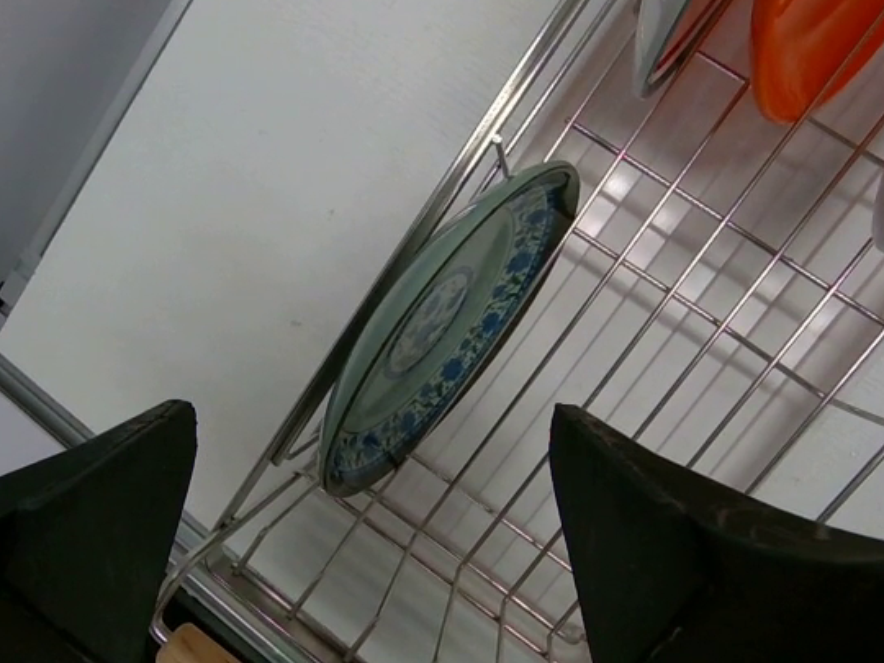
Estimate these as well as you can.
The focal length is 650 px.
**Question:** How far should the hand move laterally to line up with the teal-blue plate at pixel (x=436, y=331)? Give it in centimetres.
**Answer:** right: 2.3 centimetres

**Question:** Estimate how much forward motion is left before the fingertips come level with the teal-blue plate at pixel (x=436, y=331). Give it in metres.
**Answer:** around 0.092 metres

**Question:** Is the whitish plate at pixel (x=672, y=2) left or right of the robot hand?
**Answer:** right

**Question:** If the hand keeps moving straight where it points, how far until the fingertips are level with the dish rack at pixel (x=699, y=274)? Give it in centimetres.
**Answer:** around 14.2 centimetres

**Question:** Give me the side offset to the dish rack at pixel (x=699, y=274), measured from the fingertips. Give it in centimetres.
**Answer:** right: 15.3 centimetres

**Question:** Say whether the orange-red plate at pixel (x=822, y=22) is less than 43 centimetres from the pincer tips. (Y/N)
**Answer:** Y

